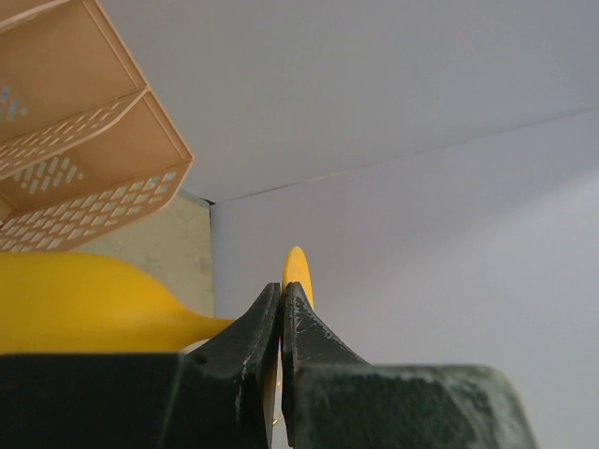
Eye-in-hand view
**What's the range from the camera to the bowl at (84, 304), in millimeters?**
162

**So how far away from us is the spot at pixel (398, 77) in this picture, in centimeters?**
57.9

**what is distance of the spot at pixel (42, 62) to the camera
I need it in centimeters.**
32.0

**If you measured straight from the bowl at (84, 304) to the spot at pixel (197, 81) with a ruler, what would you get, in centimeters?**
44.8

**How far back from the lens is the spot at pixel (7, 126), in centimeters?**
36.6

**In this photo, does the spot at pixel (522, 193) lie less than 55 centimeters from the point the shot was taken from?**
nope

